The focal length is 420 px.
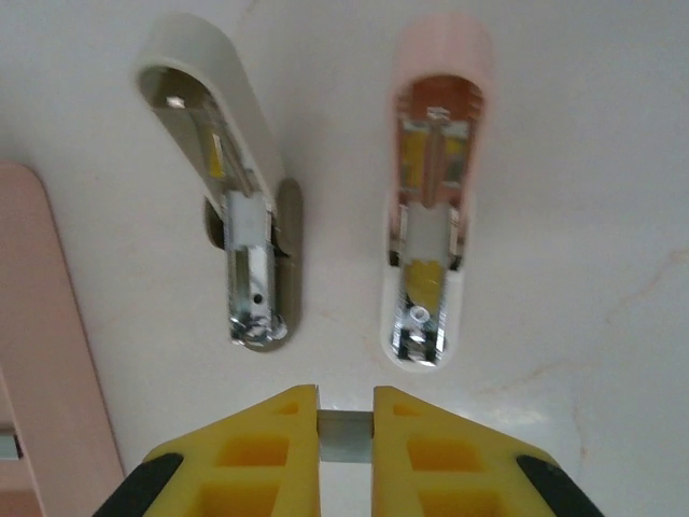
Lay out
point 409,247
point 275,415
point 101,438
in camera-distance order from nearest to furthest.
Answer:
point 275,415
point 409,247
point 101,438

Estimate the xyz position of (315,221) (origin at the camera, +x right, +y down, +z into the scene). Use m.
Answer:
(-0.010, -0.014, 0.158)

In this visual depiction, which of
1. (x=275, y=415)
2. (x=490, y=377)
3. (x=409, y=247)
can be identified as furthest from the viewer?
(x=490, y=377)

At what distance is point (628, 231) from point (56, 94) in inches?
8.66

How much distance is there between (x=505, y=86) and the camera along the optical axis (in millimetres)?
139

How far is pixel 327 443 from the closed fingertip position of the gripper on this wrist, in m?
0.009

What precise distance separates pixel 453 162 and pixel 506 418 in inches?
4.06

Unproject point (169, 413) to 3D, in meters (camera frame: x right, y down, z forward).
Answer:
(-0.075, 0.067, 0.183)

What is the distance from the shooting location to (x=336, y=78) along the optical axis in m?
0.148

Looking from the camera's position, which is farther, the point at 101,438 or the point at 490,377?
the point at 101,438

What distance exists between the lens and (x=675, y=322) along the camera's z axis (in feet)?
0.460

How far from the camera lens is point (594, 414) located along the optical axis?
0.491ft

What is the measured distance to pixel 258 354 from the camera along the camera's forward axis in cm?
17.1

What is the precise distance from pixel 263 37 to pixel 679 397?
0.192m

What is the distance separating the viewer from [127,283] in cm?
17.7

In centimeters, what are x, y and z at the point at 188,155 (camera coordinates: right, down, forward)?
(-4.1, -2.8, 11.4)

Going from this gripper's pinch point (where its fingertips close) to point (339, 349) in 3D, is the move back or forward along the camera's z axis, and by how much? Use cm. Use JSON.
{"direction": "forward", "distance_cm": 7.0}

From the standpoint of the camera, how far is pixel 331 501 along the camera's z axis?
0.175 meters

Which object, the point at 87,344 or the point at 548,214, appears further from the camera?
the point at 87,344

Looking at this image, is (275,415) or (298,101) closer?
(275,415)

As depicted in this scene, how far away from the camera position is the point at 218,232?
0.474 feet

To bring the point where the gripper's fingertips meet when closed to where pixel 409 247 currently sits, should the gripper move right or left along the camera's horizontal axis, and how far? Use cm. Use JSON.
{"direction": "right", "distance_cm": 2.0}

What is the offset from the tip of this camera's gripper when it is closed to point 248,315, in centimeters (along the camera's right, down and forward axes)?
(-3.5, -1.4, 5.7)

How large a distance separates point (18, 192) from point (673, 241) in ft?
0.769

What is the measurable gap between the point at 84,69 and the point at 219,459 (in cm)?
16.7

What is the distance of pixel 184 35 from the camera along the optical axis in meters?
0.090

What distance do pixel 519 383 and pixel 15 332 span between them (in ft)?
0.592
